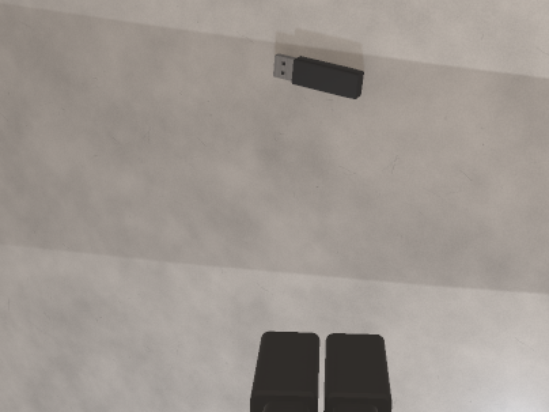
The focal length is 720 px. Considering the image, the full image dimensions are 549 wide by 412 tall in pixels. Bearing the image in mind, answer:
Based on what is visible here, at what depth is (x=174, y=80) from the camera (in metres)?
0.420

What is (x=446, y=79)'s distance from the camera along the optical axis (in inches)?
13.52

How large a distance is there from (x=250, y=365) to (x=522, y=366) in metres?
0.180

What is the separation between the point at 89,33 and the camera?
17.13 inches

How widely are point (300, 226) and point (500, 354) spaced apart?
13.2cm

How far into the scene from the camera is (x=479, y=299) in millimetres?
385

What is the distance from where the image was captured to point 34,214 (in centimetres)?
52.5

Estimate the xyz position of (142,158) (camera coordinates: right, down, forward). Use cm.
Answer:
(-8.3, -3.0, 45.6)

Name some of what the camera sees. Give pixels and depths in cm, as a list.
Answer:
- plug (320, 75): 36.5 cm

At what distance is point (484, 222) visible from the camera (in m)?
0.365

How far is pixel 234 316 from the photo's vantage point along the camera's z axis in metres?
0.474

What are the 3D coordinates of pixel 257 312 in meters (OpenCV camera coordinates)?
(-0.011, 0.067, 0.463)

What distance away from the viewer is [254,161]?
1.367 feet
